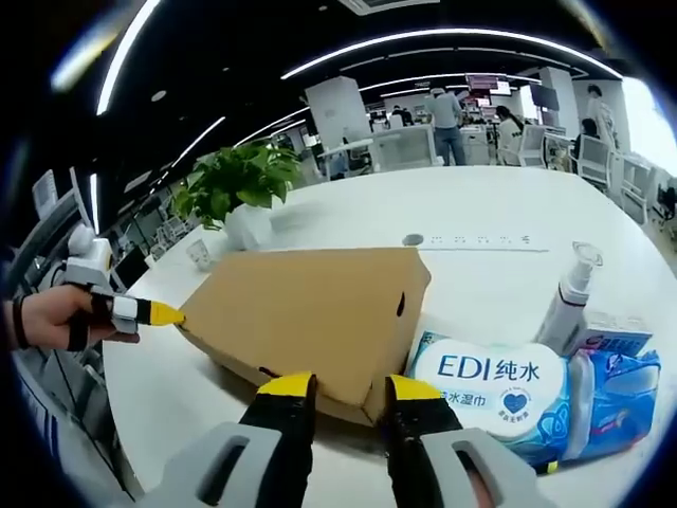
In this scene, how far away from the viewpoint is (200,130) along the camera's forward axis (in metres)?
3.477

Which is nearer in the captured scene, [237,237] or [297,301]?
[297,301]

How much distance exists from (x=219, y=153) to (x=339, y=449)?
24.19 inches

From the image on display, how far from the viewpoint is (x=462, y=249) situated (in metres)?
0.333

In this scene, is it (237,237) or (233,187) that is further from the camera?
(237,237)

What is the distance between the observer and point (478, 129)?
211.2 cm

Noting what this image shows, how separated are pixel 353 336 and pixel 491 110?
3448mm

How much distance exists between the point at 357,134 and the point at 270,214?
4.727 metres

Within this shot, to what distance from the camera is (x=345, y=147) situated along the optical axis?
3.155 m

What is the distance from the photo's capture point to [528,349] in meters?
0.114

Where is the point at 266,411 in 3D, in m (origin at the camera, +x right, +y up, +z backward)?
(-0.034, -0.056, -0.074)

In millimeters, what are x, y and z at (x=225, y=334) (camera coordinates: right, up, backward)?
(-113, -57, -176)

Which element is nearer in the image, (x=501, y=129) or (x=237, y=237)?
(x=237, y=237)

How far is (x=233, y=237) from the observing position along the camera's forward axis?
58.7 cm

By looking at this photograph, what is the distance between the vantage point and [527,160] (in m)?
1.613

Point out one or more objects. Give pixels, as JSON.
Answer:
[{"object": "spray bottle", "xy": [566, 296]}]

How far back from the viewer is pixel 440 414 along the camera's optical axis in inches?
2.83

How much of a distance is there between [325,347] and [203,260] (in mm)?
640
